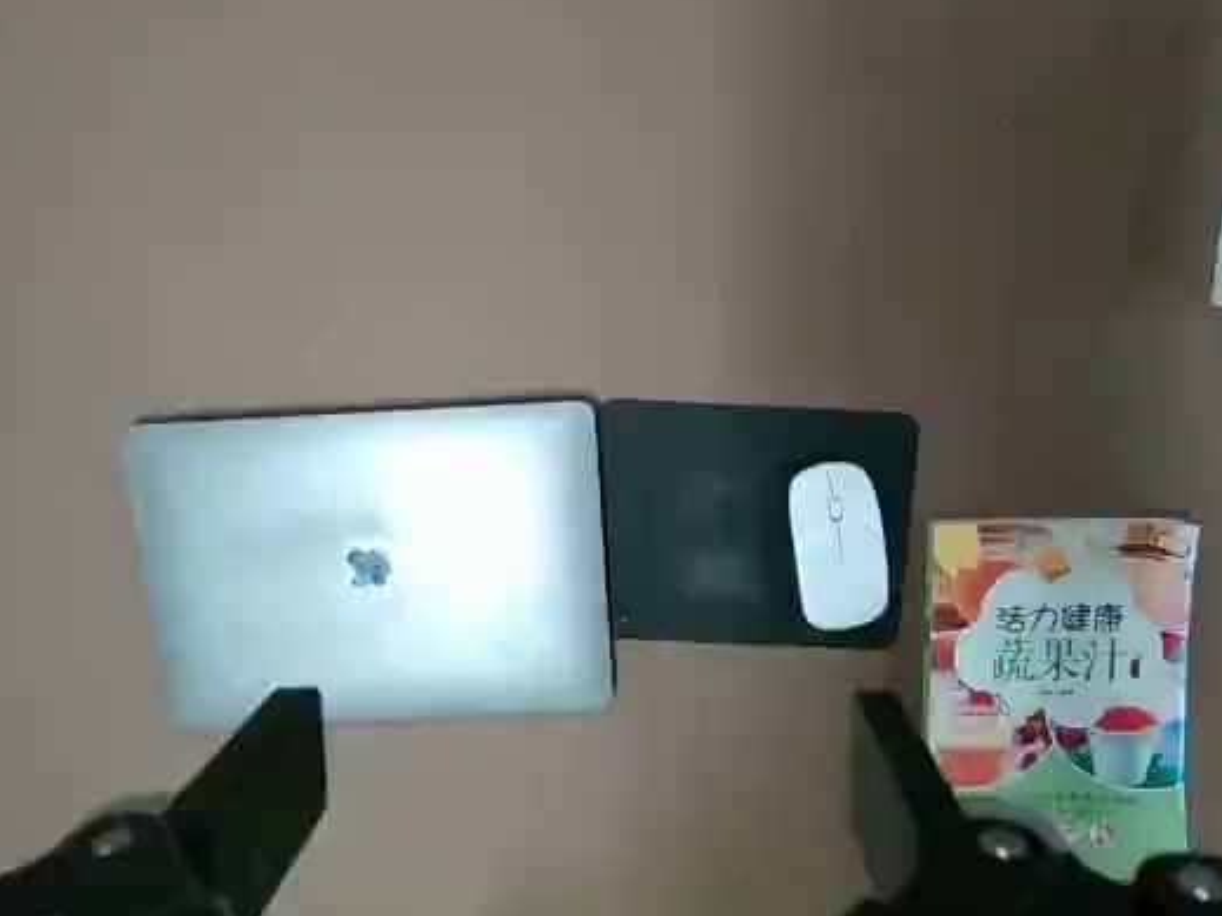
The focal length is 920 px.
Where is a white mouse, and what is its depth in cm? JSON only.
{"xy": [837, 545], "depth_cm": 58.1}
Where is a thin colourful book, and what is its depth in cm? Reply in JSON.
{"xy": [1060, 684], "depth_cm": 60.7}
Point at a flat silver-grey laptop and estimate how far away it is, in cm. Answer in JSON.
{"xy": [368, 563], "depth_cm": 60.0}
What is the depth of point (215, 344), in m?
0.581
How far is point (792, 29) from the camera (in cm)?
54.9
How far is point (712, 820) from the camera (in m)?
0.644
